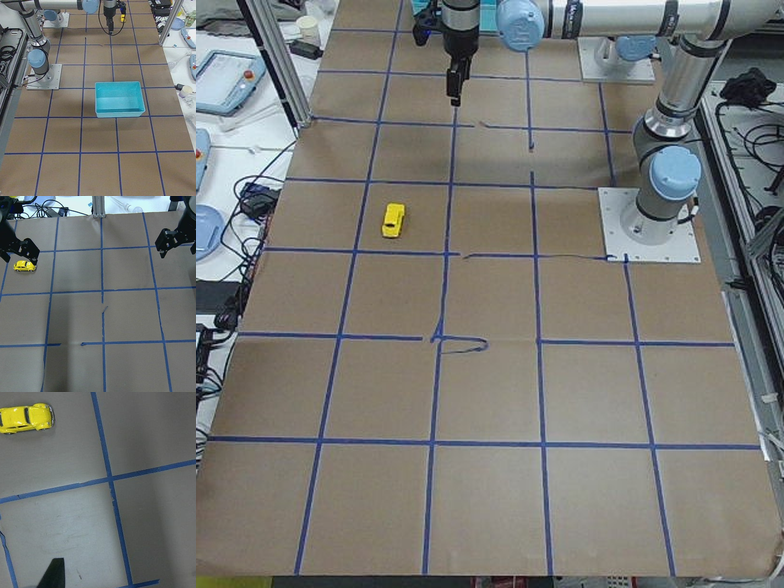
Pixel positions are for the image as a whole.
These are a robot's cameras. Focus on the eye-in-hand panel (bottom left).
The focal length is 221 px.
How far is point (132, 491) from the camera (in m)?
0.459
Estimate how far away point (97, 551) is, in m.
0.470
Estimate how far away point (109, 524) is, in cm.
46.5
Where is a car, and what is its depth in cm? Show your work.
Location: (23, 418)
Edges: (22, 406), (25, 430)
Span in the image = sqrt((25 - 22)^2 + (430 - 406)^2) = 24 px
True span: about 4.5 cm
Depth = focal length * true span / span in the image = 221 * 4.5 / 24 = 41.4 cm
